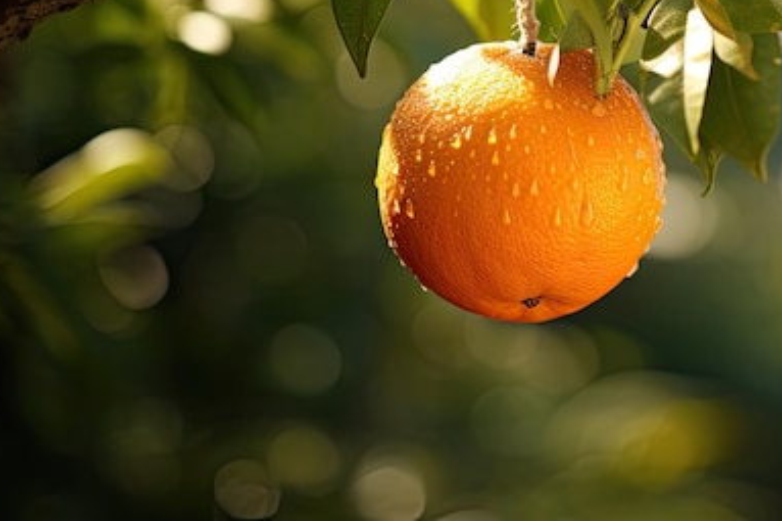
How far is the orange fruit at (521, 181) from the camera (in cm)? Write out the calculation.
Opposite edges: (375, 181), (667, 181)
True size ≈ 7.3 cm
Size in the image = 667 − 375 = 292 px
Focal length ≈ 3100 px
Distance = focal length × true size / size in the image = 3100 × 7.3 / 292 = 77.5 cm
